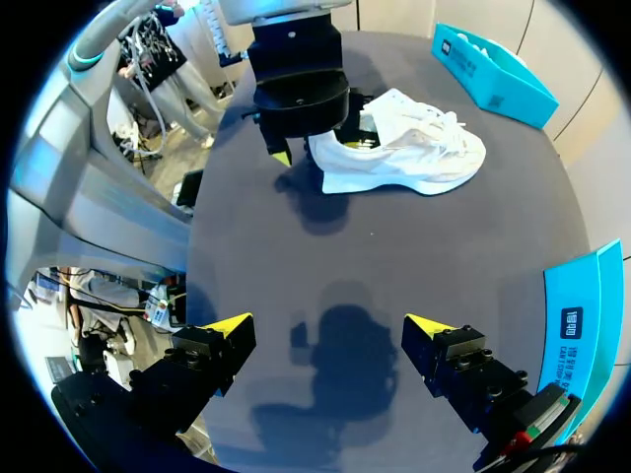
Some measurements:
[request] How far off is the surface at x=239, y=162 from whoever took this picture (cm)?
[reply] 34.2
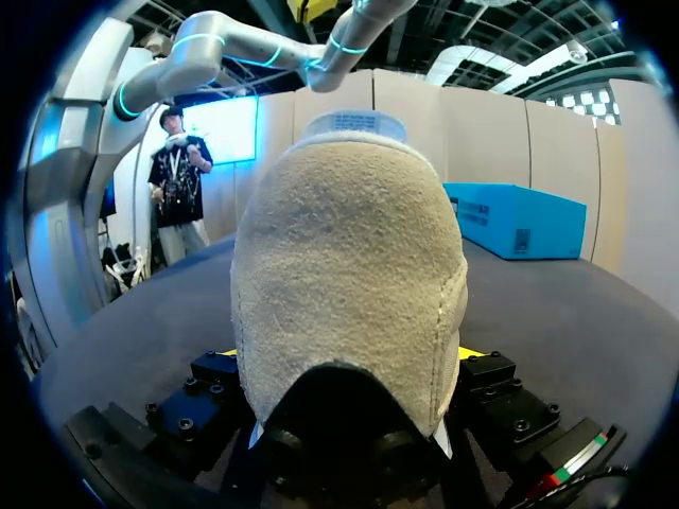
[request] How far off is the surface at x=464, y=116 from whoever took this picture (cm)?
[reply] 143.1
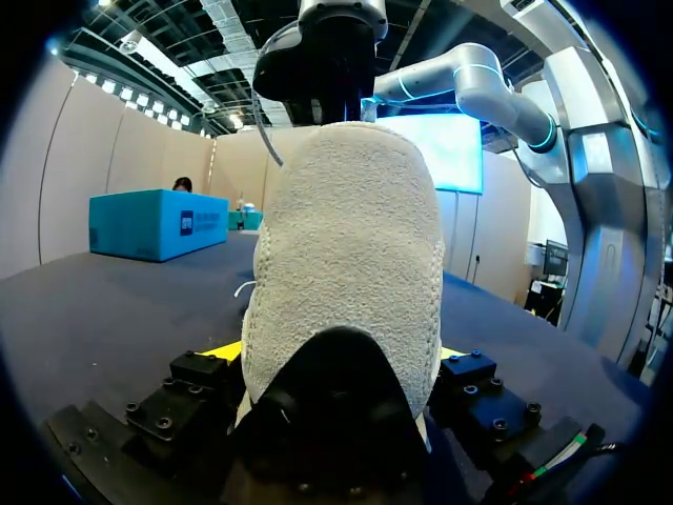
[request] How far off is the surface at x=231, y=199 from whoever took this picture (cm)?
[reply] 237.5
